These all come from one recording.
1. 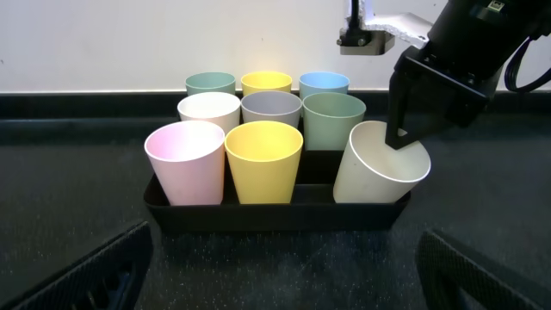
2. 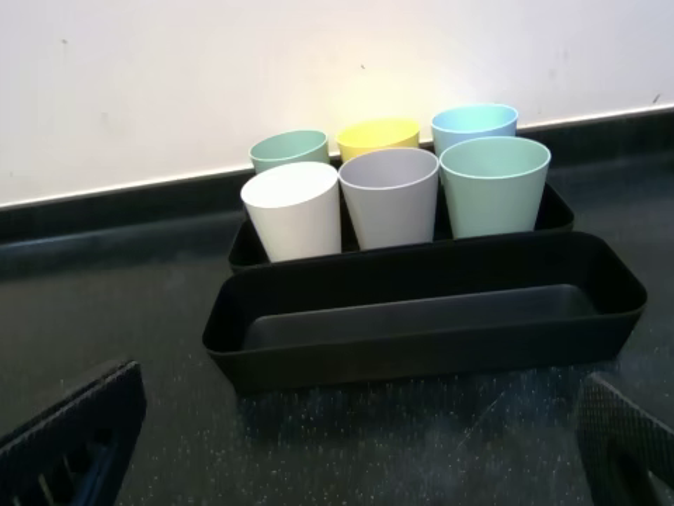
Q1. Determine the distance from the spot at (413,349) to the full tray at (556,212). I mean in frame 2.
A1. About 16.9 cm

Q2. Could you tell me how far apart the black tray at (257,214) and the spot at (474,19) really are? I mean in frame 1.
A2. About 22.0 cm

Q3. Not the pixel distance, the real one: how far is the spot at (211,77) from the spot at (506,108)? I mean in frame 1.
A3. About 53.0 cm

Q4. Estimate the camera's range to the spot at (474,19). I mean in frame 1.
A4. About 17.1 cm

